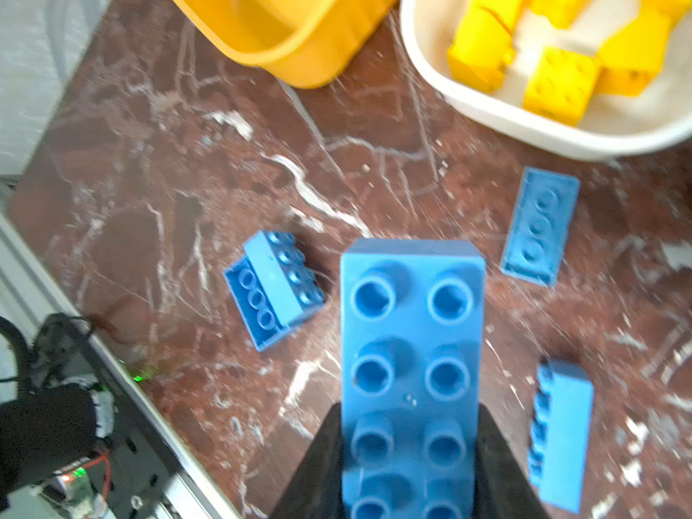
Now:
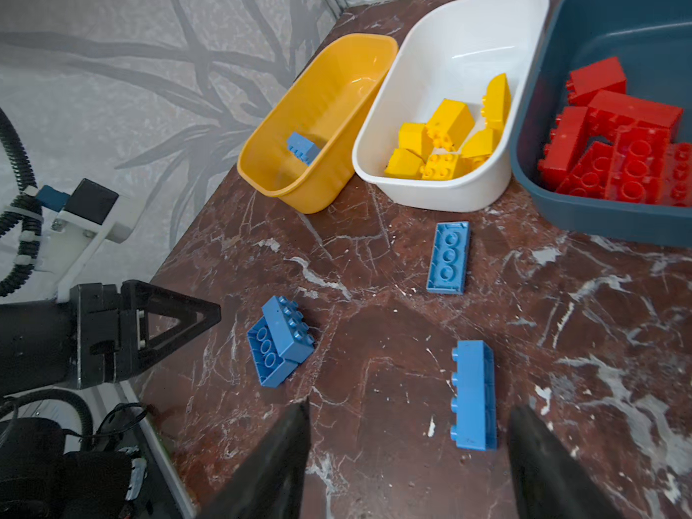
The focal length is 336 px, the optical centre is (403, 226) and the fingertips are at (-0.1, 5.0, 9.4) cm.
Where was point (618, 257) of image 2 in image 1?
out of view
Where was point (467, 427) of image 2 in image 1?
[557, 482]
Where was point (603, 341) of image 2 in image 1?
out of view
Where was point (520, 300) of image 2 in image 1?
[631, 310]
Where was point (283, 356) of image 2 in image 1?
[287, 323]
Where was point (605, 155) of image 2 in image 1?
out of view
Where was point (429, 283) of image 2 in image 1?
[504, 260]
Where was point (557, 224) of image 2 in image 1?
out of view
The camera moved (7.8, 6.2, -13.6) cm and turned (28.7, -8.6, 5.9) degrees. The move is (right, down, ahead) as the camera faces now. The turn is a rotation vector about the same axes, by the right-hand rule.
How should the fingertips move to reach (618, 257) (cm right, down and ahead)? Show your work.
Match in image 1: out of view, so can't triangulate
Depth by eye ≈ 25.6 cm
Right of the camera ≈ 16.5 cm
Down from the camera ≈ 2.2 cm
From the fingertips = (right, down, depth) - fingertips = (16.5, 2.2, 25.6) - (-0.1, 5.0, 9.4) = (16.6, -2.8, 16.2) cm
Between the fingers? no
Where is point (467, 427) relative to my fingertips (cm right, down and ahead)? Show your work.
Match in image 1: (557, 482)
Lens distortion: small
With the camera's turn undone = (557, 482) rotated by (-28.7, 8.6, -5.9) degrees = (908, 1040)
Disparity in y = 1040 - 427 = 613 px
Pixels from centre = 1040 - 226 = 814 px
Depth = (focal length × move down - pixels from centre × move ahead) / disparity = (336 × 6.2 - 814 × (-13.6)) / 613 = (2083.2 - (-11070.4)) / 613 = 13153.6 / 613 = 21.5 cm
Right of the camera ≈ 4.1 cm
Down from the camera ≈ 12.0 cm
From the fingertips = (right, down, depth) - fingertips = (4.1, 12.0, 21.5) - (-0.1, 5.0, 9.4) = (4.2, 7.0, 12.1) cm
Between the fingers? no
